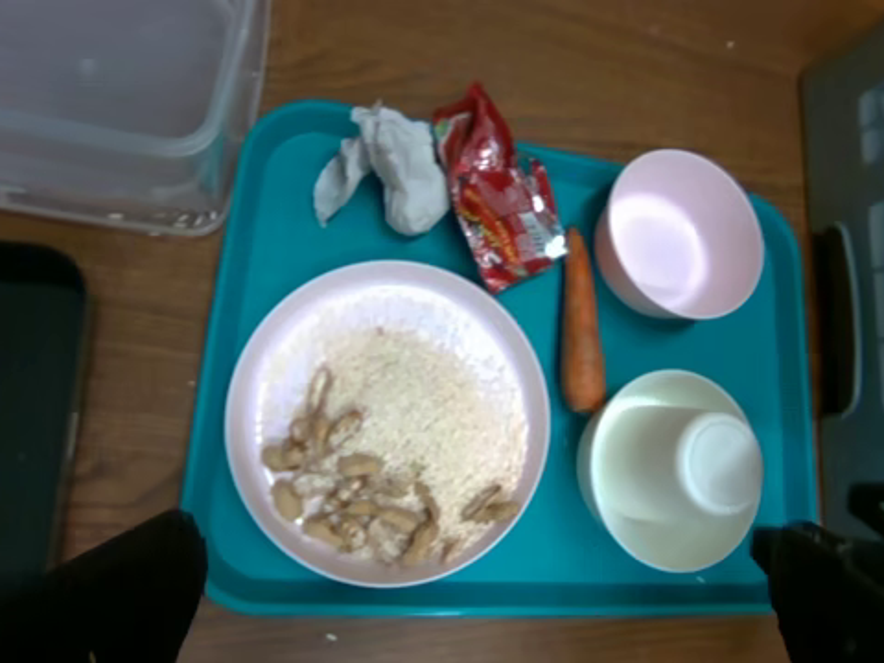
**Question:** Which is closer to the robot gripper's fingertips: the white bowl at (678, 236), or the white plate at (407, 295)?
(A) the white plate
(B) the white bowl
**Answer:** A

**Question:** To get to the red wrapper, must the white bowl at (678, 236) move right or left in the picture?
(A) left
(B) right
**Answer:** A

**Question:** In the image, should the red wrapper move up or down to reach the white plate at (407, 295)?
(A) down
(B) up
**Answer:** A

